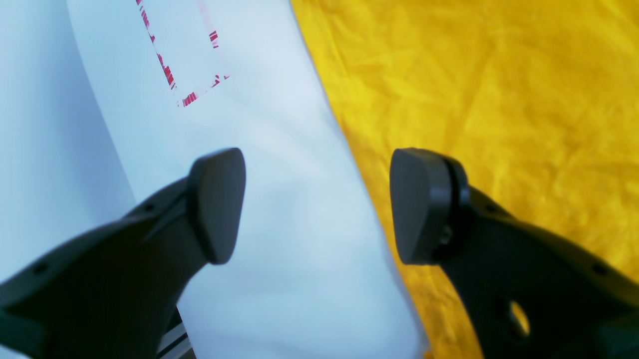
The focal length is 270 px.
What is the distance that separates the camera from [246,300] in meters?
0.296

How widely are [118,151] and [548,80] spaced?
0.455 m

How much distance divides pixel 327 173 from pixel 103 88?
0.340 m

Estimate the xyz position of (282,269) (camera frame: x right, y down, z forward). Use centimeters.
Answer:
(-4.1, 8.5, 26.3)

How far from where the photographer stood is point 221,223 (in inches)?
3.70

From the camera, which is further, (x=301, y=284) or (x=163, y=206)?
(x=301, y=284)

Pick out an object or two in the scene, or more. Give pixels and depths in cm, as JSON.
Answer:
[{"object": "t-shirt", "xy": [498, 99], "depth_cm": 15.9}]

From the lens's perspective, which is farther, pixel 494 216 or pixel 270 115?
pixel 270 115

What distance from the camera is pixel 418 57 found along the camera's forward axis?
0.176m

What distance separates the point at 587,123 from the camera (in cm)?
14.3

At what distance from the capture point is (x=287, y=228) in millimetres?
251

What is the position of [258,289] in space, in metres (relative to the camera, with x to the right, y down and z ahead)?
(-0.070, 0.113, 0.284)

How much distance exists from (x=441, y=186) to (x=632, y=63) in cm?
14.7

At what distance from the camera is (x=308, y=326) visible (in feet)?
0.852

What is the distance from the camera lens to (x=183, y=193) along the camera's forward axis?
3.19 inches

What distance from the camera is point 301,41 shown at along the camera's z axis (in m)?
0.213

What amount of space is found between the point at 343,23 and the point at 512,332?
202 mm

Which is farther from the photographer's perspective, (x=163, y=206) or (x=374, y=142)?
(x=374, y=142)
